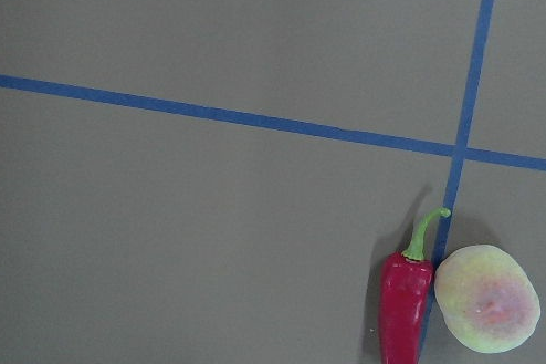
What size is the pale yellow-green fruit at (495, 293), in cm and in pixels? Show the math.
Physical size ~ 7.0 cm
Edge pixels: (446, 321), (526, 276)
Size in the image = sqrt((526 - 446)**2 + (321 - 276)**2) = 92 px
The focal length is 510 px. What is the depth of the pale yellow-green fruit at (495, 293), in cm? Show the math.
Depth = focal length * physical size / size in the image = 510 * 7.0 / 92 = 38.8 cm
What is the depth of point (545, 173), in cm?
42.5
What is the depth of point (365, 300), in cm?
44.8
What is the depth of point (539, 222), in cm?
43.3
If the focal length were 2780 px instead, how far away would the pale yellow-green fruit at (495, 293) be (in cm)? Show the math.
Depth = focal length * physical size / size in the image = 2780 * 7.0 / 92 = 211.5 cm
